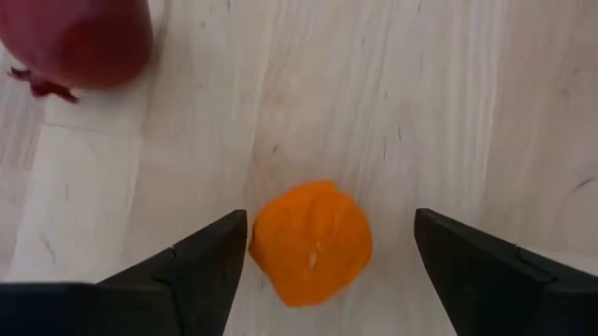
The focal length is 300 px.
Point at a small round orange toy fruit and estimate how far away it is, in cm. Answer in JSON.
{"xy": [311, 243], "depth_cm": 9.3}
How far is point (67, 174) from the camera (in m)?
0.130
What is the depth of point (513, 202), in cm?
11.8
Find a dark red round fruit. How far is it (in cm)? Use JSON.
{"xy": [79, 39], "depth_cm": 9.6}
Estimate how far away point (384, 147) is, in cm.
12.3
